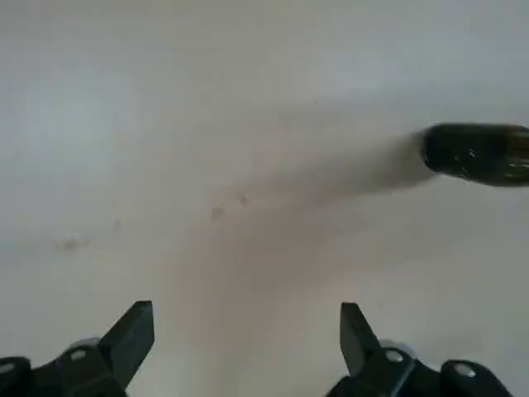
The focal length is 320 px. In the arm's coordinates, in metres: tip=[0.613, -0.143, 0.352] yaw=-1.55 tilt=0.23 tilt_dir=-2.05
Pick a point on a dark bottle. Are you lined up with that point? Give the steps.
Dark bottle: pixel (483, 153)
Spot straight below the gripper: (218, 183)
Offset right in the image ≈ 0.350 m
Offset up in the image ≈ 0.050 m
Image right, in the arm's axes = (cos(yaw), sin(yaw)) = (cos(-1.55), sin(-1.55)) = (0.021, -1.000)
Image up, in the arm's axes = (-sin(yaw), cos(yaw)) = (1.000, 0.021)
Move = offset right · image right + offset up · image up = 0.350 · (0.021, -1.000) + 0.050 · (1.000, 0.021) = (0.057, -0.349) m
New position = tip + move = (0.613, -0.143) + (0.057, -0.349) = (0.670, -0.492) m
Distance to move = √(0.057² + (-0.349)²) = 0.354 m
Lined up (within 0.02 m)? 0.354 ≥ 0.02, so no
